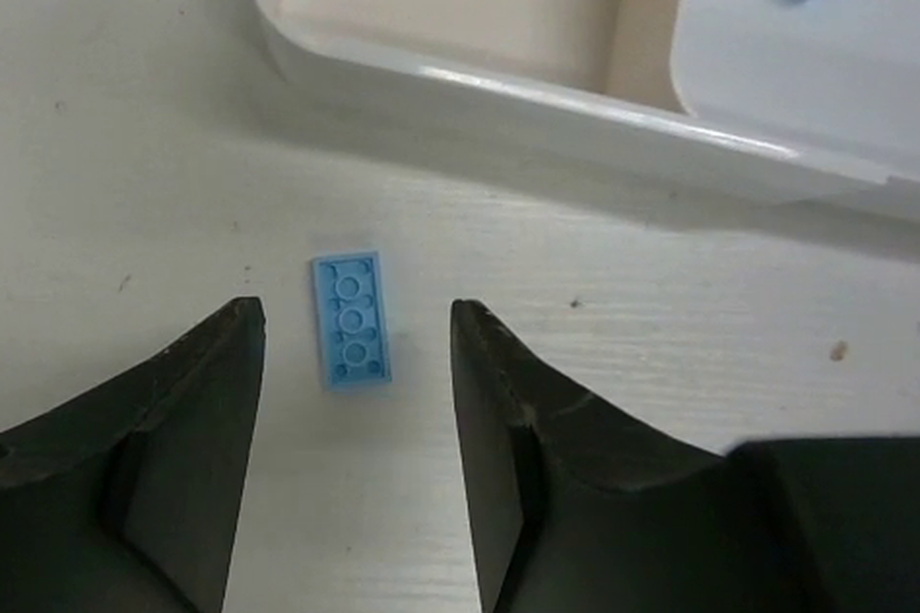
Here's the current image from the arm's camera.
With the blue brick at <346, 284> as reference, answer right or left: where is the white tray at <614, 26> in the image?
right

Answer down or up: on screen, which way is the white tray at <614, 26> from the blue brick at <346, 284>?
up

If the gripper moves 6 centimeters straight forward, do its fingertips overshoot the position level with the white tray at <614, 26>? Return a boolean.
False

